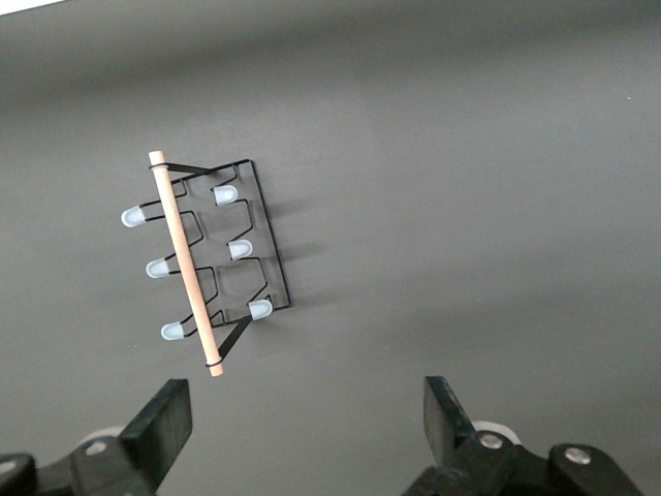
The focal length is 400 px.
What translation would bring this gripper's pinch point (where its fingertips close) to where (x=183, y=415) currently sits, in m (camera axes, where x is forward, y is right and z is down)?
(-0.019, -0.045, -0.002)

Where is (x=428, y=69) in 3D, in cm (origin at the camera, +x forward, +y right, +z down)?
(56.4, 13.4, -25.9)

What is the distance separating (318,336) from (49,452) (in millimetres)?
489

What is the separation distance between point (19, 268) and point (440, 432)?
2.331 feet

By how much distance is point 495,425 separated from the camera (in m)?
0.640

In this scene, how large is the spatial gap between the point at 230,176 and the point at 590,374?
0.636m

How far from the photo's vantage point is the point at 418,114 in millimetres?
573

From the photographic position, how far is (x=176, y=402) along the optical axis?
0.137 meters

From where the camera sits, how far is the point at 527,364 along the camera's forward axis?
62.5 centimetres

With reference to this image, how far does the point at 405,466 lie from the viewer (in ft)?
2.141

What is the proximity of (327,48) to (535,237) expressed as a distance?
1.345 ft

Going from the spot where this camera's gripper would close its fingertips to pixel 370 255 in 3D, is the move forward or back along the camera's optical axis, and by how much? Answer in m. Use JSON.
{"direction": "forward", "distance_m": 0.439}

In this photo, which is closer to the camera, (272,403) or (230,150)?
(230,150)

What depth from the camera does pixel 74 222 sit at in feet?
1.969

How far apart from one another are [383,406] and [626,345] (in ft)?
1.283

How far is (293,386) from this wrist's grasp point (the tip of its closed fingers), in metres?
0.497

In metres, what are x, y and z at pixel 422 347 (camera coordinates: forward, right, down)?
(0.623, 0.139, 0.148)

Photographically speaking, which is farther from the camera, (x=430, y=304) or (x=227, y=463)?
(x=227, y=463)

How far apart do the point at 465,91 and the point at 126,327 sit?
62.1 centimetres

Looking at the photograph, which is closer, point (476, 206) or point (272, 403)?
point (476, 206)

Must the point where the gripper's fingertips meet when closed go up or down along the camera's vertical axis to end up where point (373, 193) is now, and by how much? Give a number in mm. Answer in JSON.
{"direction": "up", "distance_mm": 149}

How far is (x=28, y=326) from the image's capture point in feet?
2.047

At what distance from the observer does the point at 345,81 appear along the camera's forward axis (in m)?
0.568

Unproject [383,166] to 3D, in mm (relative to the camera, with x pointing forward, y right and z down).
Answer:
(584, 73, -125)

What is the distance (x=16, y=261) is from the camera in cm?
61.0
